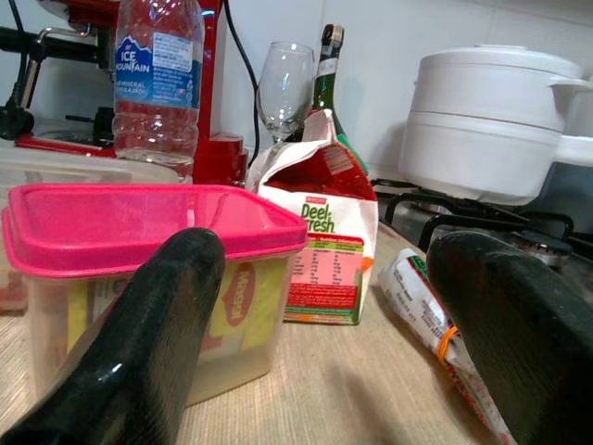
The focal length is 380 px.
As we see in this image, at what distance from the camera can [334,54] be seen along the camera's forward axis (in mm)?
506

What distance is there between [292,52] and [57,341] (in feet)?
1.477

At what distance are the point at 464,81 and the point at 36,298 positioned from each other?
0.448 meters

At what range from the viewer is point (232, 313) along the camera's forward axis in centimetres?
13.1

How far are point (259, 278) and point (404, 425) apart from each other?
0.075m

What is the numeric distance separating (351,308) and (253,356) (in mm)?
67

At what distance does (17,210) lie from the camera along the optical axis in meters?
0.116

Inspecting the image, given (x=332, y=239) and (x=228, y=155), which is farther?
(x=228, y=155)

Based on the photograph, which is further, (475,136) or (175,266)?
(475,136)

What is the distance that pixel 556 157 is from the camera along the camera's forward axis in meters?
0.433

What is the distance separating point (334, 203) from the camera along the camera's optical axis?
0.184 metres

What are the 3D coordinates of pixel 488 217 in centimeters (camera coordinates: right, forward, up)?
(23.4, 44.7, 0.3)

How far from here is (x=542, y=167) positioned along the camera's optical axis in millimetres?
429

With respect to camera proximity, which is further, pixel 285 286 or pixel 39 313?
pixel 285 286

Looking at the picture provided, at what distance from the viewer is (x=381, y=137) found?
2.115 ft

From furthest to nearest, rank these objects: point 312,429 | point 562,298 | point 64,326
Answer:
point 312,429 → point 64,326 → point 562,298

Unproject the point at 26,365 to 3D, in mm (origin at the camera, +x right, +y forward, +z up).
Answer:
(-100, 139, -54)

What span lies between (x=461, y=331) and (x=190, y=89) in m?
0.259

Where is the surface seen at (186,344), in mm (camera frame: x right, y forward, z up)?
(-22, 74, -25)

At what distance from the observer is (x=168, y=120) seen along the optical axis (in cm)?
28.2

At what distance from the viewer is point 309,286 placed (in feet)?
0.609

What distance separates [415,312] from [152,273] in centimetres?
14.9

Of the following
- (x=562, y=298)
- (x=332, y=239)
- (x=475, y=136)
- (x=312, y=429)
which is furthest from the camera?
(x=475, y=136)
